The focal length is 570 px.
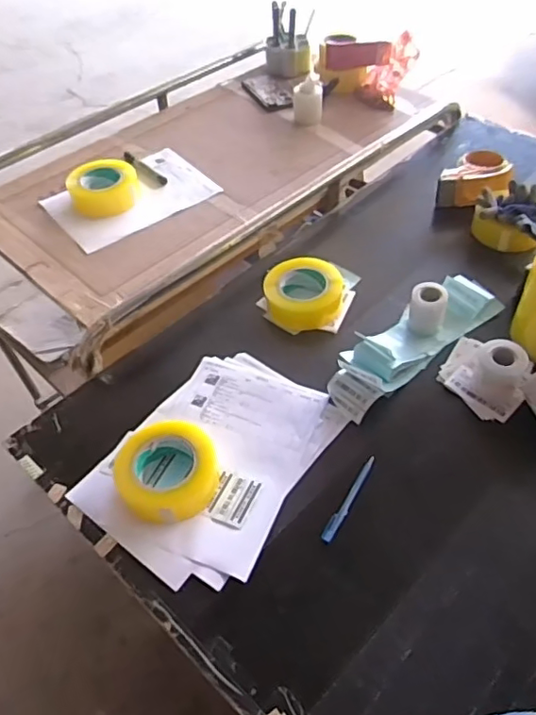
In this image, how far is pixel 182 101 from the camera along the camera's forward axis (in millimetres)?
1511

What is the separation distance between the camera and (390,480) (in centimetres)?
74.4

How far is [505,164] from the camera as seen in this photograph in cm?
117.6

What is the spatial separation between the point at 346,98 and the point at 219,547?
1.298 meters

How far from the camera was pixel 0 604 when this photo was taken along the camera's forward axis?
159.4 cm

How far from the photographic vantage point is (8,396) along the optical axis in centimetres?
202.4

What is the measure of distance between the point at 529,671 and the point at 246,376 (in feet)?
1.733

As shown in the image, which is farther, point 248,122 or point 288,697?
point 248,122

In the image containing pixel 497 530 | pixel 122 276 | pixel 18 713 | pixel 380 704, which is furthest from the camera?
pixel 18 713

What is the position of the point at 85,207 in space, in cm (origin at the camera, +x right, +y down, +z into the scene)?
(-36.2, -29.8, 115.9)

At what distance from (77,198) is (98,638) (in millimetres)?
1204

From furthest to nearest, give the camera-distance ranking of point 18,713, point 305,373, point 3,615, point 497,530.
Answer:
point 3,615 > point 18,713 > point 305,373 > point 497,530

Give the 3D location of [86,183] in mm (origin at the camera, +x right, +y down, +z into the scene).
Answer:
(-360, -345, 1162)

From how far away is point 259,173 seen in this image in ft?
4.086

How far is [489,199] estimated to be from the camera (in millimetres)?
1048

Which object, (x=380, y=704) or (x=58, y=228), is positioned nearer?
(x=380, y=704)

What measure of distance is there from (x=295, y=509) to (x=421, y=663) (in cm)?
22.9

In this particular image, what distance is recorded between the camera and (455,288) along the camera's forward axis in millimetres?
947

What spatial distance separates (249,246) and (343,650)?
0.723 meters

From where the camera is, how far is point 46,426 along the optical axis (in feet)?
2.782

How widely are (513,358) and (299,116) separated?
2.893 feet

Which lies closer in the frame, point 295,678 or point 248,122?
point 295,678

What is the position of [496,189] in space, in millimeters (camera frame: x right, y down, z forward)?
(450, -330, 1105)
